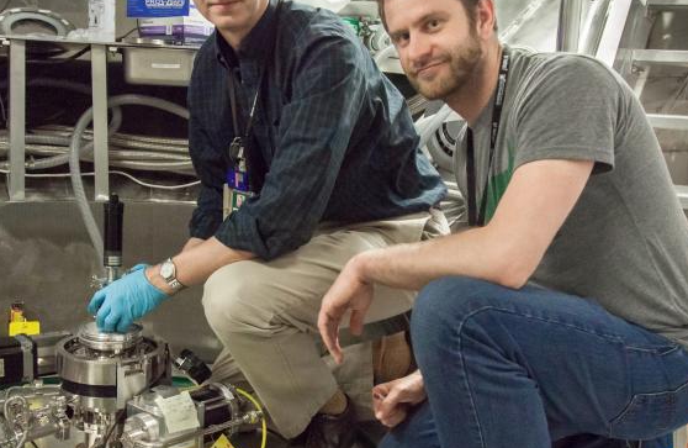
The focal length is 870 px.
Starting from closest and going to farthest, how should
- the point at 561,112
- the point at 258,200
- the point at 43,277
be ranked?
the point at 561,112 → the point at 258,200 → the point at 43,277

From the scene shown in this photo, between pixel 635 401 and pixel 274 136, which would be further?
pixel 274 136

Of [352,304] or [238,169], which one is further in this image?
[238,169]

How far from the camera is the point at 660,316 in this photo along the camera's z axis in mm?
1403

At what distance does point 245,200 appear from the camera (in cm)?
192

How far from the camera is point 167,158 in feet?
9.39

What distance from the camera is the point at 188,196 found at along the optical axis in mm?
2917

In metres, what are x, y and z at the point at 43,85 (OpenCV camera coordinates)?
(-1.09, -0.50, 3.08)

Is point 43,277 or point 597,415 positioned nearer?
point 597,415

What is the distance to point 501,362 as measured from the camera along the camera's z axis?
4.33ft

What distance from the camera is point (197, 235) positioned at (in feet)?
7.06

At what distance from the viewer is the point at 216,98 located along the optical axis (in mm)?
2038

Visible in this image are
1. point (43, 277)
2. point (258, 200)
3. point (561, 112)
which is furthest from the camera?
point (43, 277)

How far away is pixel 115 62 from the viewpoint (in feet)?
9.61

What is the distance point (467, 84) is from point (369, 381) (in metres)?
1.13

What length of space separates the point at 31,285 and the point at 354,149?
1.26 meters

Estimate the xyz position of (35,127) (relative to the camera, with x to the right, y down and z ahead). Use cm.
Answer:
(-105, -33, 289)

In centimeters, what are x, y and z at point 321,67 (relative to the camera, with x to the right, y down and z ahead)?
(-5, -32, 179)

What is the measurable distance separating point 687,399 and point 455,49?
664mm

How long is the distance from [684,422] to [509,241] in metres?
0.47

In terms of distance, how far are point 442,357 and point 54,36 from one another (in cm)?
177

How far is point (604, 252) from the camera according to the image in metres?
1.42

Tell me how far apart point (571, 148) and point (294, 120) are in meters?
0.67
